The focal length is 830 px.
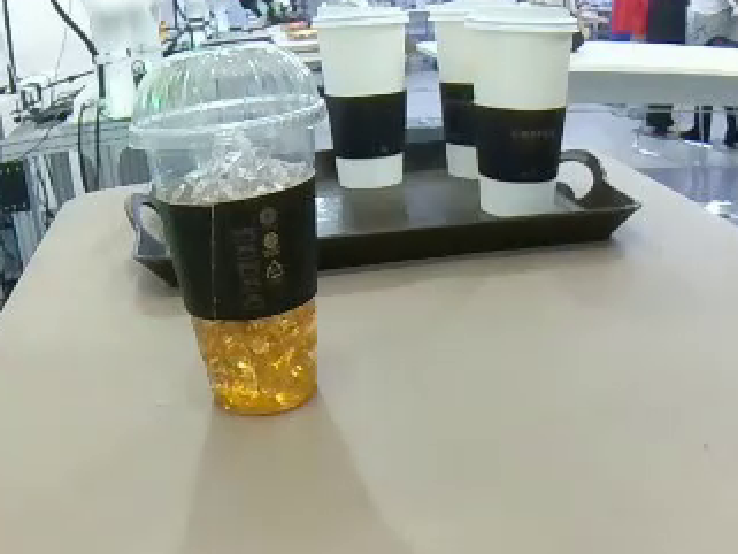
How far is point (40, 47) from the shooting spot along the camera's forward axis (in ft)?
7.983

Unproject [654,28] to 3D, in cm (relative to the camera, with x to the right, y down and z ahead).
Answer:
(190.0, -171.2, 525.5)

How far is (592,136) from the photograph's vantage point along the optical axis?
4.901 meters

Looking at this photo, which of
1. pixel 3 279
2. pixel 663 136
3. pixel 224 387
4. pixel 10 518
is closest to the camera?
pixel 10 518

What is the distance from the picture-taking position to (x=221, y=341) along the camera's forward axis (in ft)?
1.287

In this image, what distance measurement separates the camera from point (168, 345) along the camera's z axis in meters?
0.495

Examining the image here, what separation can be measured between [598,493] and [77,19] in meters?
2.310

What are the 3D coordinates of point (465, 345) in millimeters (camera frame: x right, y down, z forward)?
(55, 39, 473)

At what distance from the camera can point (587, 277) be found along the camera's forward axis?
56.5 centimetres

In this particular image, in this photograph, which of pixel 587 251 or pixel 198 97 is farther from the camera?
pixel 587 251

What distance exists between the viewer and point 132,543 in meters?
0.316

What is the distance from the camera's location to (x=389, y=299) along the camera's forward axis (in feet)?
1.783

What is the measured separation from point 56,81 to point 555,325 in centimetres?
236.5

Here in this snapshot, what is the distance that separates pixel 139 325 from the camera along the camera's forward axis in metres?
0.528

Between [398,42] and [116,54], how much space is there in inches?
71.04

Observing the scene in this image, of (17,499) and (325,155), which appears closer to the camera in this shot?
(17,499)

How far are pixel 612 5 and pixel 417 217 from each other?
5.689 metres

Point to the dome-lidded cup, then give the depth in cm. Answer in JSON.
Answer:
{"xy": [235, 242], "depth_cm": 36.7}
